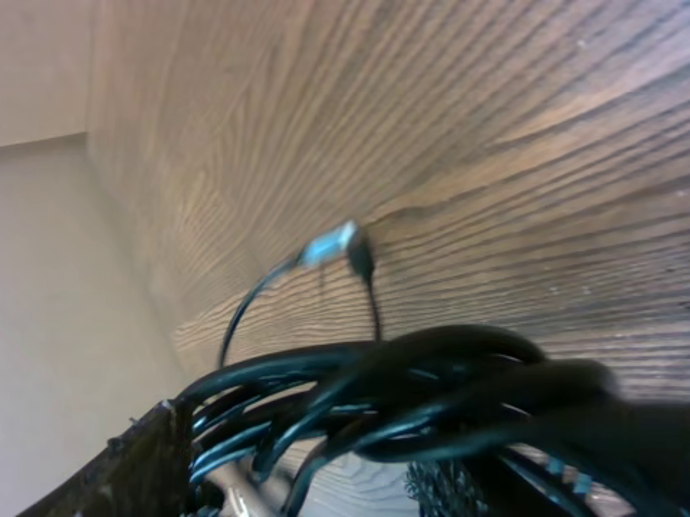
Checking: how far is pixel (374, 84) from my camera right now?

Somewhere near 0.230 meters.

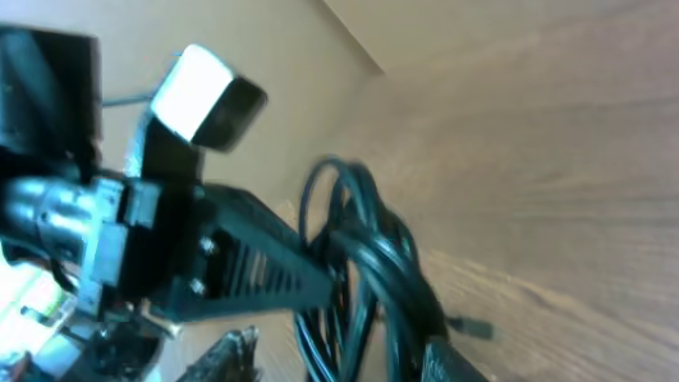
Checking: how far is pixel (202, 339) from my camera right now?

Somewhere near 0.752 meters.

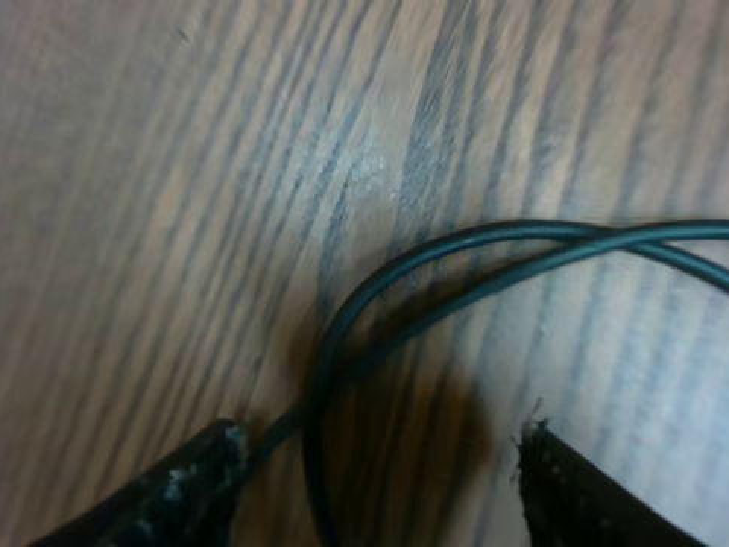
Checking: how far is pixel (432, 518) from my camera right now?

Somewhere near 0.105 meters.

